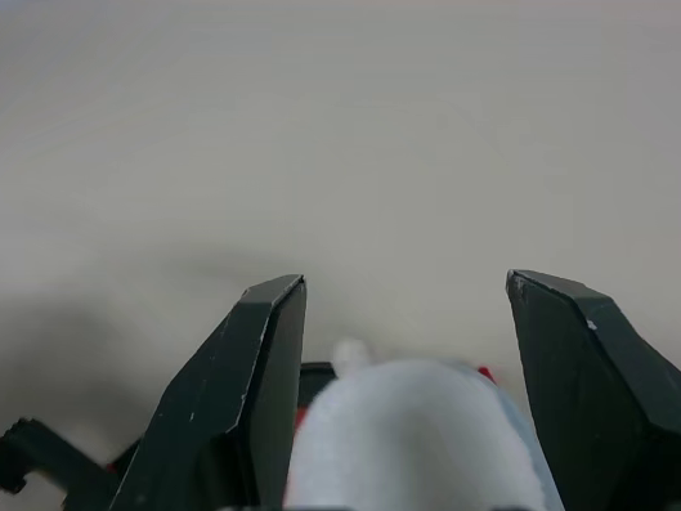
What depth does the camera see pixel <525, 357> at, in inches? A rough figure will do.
The depth is 4 inches.
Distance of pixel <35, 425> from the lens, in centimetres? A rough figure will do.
Estimated at 17 centimetres.
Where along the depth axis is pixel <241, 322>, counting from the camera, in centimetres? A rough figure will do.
Somewhere near 8 centimetres.
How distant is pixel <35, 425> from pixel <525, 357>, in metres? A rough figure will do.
Roughly 0.16 metres.
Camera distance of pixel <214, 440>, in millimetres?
60 millimetres or so.
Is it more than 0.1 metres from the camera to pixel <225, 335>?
No
